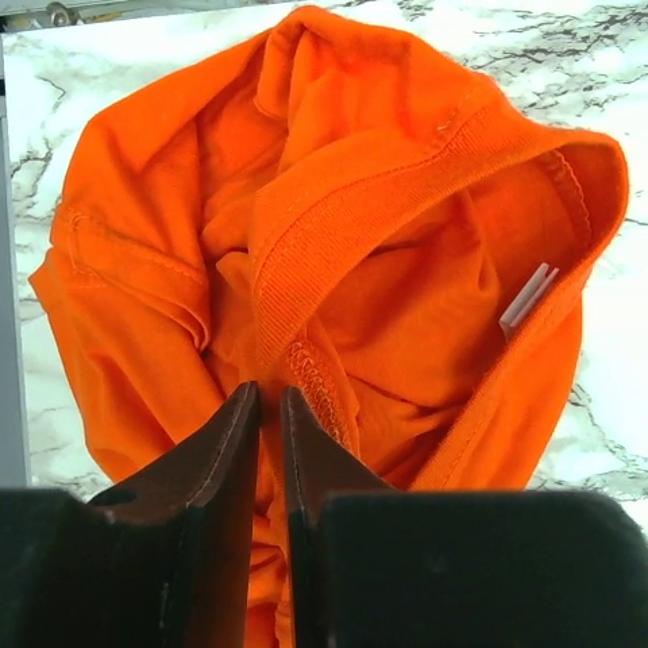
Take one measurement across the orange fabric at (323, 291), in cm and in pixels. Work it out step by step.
True size ≈ 19.9 cm
Edges: (90, 450), (562, 129)
Size in the image = sqrt((562 - 90)^2 + (450 - 129)^2) = 571 px
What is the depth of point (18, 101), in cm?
24.3
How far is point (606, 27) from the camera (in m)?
0.188
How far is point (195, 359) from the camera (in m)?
0.193
